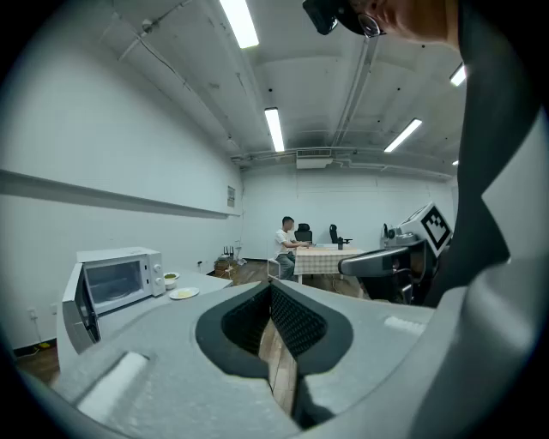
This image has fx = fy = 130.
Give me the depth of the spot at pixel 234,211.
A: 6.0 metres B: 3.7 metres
B
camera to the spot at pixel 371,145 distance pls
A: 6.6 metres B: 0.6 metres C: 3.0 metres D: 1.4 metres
C
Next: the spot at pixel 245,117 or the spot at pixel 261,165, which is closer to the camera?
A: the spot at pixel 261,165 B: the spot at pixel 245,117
B
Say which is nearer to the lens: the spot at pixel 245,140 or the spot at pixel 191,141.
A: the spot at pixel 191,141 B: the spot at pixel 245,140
A
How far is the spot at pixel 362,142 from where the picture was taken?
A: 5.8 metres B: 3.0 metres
B
